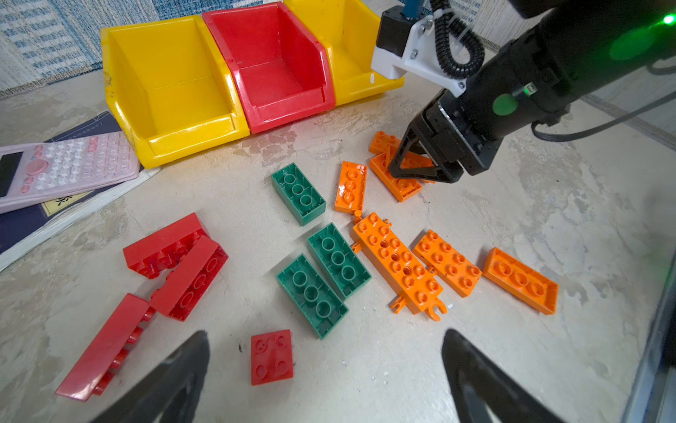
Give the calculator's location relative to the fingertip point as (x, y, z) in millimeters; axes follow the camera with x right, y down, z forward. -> [-293, -83, 154]
